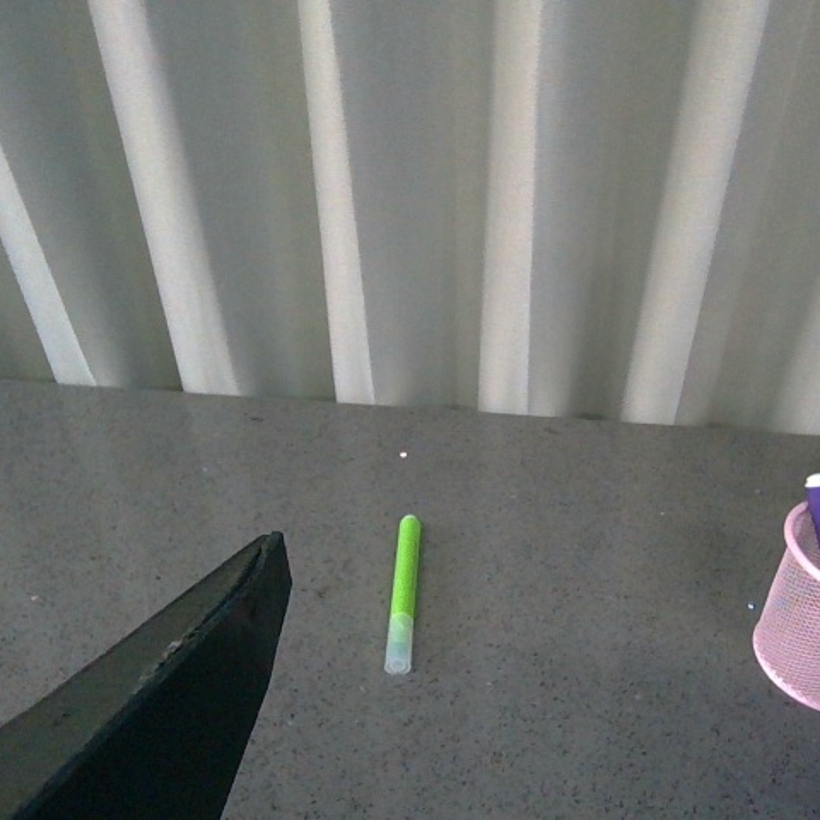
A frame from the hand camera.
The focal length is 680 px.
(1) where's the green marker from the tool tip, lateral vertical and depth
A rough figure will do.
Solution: Move 7 cm to the left, 26 cm down and 24 cm forward.
